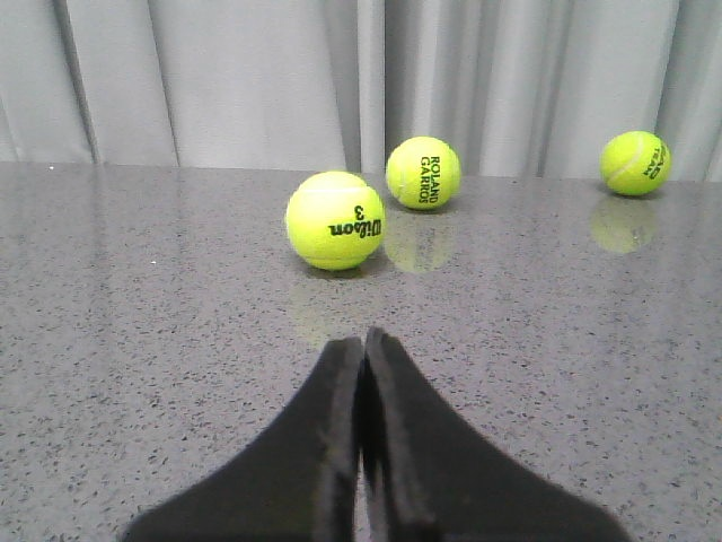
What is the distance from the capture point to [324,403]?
90mm

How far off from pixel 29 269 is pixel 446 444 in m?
0.380

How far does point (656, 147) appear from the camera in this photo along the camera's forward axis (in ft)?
1.794

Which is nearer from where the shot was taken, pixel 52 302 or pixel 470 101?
pixel 52 302

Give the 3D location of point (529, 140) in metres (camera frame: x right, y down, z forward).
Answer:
(0.192, -0.120, 0.635)

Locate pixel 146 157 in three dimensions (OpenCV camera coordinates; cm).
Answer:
(-24.9, -10.2, 64.0)

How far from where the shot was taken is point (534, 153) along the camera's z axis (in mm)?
644

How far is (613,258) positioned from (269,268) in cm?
25.6

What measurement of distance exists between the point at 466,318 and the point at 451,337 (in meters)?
0.024

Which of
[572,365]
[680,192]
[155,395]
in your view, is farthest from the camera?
[680,192]

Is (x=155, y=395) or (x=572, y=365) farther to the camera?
(x=572, y=365)

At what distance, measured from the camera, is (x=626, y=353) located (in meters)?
0.295

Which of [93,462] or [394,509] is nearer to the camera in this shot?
[394,509]

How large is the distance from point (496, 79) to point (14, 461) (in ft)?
1.813

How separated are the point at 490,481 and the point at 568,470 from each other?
0.570 ft

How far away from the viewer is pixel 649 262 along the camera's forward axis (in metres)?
0.414

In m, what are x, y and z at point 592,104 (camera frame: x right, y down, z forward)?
(0.259, -0.159, 0.626)

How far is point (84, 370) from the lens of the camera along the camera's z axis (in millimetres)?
270

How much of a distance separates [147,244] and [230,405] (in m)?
0.216

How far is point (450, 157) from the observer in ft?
1.626

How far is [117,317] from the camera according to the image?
1.043 feet

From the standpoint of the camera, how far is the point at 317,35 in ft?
1.941

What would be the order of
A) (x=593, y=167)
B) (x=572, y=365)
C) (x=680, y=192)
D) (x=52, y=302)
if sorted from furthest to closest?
(x=593, y=167) > (x=680, y=192) > (x=52, y=302) > (x=572, y=365)
